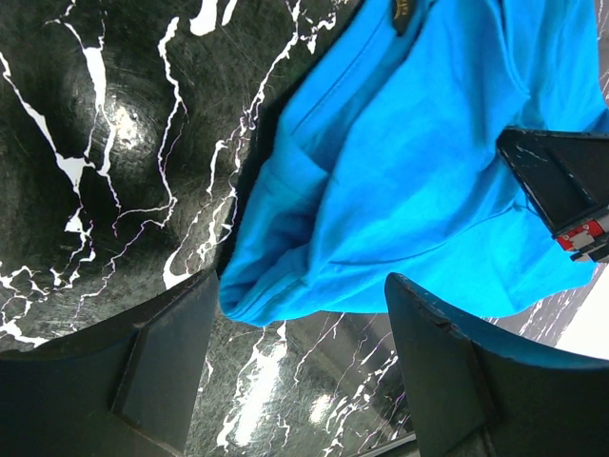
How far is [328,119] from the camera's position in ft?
0.54

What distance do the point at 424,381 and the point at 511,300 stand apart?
0.34 meters

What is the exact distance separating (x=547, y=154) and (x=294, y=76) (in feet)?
0.56

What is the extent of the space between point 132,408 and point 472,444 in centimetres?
7.1

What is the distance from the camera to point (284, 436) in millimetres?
271

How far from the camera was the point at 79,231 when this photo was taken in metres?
0.13

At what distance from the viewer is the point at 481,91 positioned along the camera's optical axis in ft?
0.68

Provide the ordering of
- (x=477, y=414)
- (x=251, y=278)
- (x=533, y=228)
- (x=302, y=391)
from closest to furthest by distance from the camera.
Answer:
(x=477, y=414), (x=251, y=278), (x=302, y=391), (x=533, y=228)

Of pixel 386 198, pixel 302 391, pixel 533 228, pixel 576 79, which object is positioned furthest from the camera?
pixel 533 228

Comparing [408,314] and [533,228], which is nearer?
[408,314]

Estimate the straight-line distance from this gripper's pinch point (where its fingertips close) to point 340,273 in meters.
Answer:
0.05

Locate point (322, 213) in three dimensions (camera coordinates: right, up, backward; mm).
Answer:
(7, 8, -173)

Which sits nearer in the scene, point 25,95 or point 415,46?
point 25,95

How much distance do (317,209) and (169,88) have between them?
8.2cm

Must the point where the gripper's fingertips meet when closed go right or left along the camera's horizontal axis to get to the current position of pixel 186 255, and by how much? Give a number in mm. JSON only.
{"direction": "left", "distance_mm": 49}

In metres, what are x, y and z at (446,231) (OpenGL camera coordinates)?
(0.092, 0.000, -0.242)

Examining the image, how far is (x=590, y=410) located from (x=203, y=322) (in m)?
0.11

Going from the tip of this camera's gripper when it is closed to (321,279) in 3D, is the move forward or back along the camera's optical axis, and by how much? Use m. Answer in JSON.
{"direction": "forward", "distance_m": 0.039}

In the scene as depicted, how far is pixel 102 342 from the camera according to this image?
0.07 meters

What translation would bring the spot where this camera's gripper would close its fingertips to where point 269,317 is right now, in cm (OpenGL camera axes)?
(-1.6, -2.2, -3.0)

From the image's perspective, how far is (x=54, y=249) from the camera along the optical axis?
5.03 inches

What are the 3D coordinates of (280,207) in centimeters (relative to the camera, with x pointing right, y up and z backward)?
(-1.1, 1.1, -16.6)

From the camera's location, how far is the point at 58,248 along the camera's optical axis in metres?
0.13

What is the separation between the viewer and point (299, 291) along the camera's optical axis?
0.583ft

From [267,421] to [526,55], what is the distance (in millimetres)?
289

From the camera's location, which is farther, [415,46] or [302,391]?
[302,391]

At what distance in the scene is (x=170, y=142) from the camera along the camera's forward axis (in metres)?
0.14
